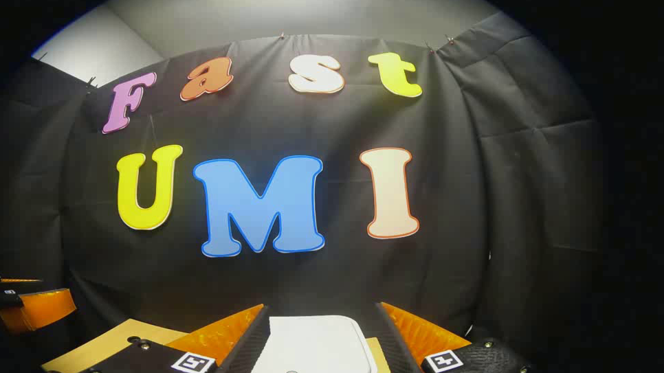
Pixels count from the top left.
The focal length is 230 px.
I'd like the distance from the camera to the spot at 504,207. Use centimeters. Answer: Around 59.9 cm.
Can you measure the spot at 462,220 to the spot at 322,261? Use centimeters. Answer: Around 50.2 cm.
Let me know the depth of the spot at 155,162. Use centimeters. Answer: Around 53.6 cm.
